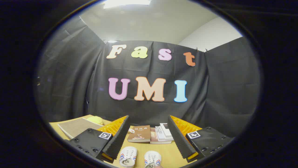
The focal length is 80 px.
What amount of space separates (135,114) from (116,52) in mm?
1120

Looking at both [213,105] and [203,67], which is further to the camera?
[203,67]

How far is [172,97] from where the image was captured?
2.987 ft

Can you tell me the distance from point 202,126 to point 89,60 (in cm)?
193.1

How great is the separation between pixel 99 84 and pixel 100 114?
1.635 feet

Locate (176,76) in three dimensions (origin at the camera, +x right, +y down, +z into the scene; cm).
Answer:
(34.4, -16.1, 96.7)

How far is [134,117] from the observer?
0.874 m

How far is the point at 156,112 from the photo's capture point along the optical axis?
0.885 metres

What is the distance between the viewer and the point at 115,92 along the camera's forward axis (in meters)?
0.929

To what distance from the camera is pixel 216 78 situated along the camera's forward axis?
2.483 feet

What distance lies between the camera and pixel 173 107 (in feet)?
2.894

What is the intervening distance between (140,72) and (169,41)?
91.38 inches

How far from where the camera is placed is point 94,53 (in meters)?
0.868

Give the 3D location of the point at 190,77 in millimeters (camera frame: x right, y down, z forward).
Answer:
(547, -141, 950)

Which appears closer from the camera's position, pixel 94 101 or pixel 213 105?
pixel 213 105

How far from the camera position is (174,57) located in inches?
40.16

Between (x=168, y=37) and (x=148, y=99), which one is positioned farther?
(x=168, y=37)
